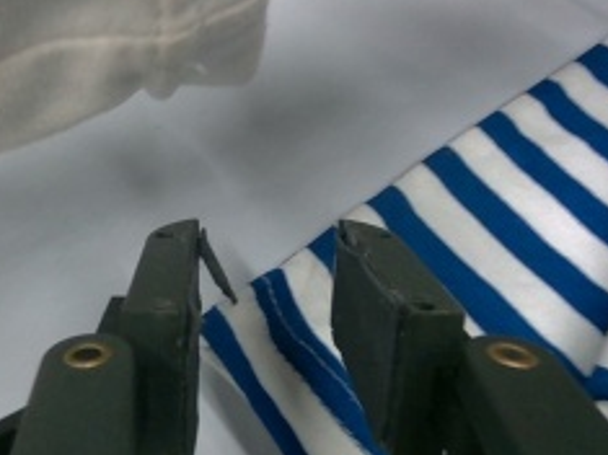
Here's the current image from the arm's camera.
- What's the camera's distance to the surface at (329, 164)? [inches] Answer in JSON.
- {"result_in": 6}
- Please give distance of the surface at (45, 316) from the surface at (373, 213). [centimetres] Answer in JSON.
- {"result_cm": 8}
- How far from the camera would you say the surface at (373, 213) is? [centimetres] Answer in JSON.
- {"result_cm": 14}
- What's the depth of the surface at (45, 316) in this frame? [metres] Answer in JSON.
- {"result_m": 0.12}
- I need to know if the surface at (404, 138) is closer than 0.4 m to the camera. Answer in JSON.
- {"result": true}
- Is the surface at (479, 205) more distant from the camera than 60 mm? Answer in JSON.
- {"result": true}
